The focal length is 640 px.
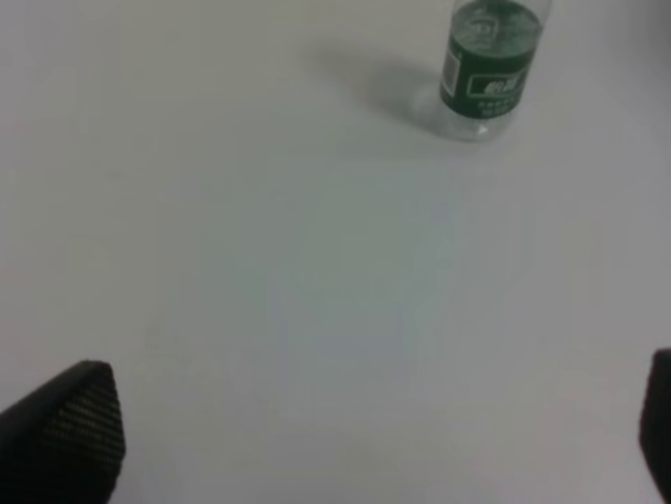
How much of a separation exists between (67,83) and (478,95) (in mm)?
308

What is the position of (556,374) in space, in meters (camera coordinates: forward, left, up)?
(0.341, -0.118, -0.067)

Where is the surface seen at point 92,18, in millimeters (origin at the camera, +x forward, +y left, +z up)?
(543, 204, 193)

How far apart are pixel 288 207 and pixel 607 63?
11.38 inches

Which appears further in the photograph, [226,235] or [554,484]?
[226,235]

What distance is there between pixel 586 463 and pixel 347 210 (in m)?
0.201

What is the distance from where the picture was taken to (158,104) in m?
0.478

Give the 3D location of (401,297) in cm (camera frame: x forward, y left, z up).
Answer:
(37.3, -3.9, -2.9)

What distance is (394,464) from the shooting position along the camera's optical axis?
0.311m

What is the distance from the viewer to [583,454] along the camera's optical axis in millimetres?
314

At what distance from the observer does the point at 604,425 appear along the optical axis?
323 millimetres

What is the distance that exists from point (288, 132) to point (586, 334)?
0.241 m

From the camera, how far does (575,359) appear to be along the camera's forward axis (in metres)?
0.347

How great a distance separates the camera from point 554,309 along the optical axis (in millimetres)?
368

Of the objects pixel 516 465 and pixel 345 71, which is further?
pixel 345 71

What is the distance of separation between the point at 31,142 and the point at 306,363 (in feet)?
0.865

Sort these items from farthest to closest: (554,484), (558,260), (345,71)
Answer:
(345,71) → (558,260) → (554,484)

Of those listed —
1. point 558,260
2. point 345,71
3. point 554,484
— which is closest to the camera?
point 554,484

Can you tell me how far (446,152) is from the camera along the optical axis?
1.478 ft

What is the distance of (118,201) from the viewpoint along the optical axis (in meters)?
0.421

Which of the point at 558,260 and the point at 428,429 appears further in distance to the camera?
the point at 558,260

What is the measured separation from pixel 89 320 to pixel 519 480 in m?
0.244

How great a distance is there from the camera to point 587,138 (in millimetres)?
459
